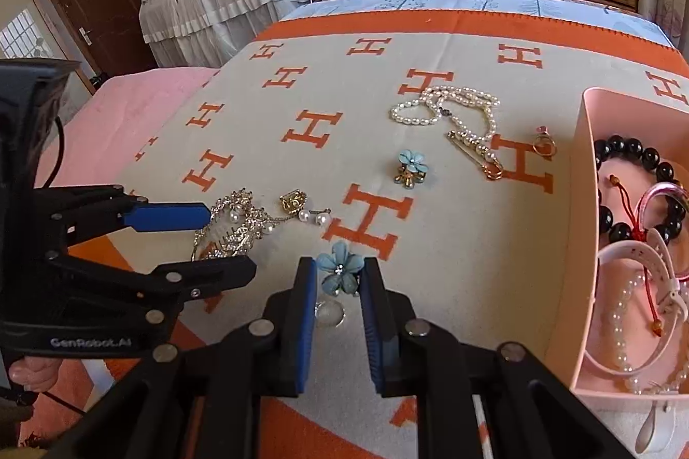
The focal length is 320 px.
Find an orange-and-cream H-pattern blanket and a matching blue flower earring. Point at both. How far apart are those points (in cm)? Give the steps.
Orange-and-cream H-pattern blanket: pixel (243, 117), depth ≈ 32.5 cm
Matching blue flower earring: pixel (410, 167), depth ≈ 19.4 cm
Offset in the image plane ≈ 15.8 cm
Depth offset = 32.5 − 19.4 = 13.1 cm
Straight-line distance = √(offset in the image plane² + depth offset²) = √(15.8² + 13.1²) = 20.5 cm
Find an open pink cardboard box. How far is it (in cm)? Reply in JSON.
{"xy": [590, 221], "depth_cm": 10.6}
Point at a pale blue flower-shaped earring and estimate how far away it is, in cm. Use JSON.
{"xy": [340, 271], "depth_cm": 12.7}
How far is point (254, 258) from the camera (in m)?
0.20
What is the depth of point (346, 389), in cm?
13.1
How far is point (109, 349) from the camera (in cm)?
8.2
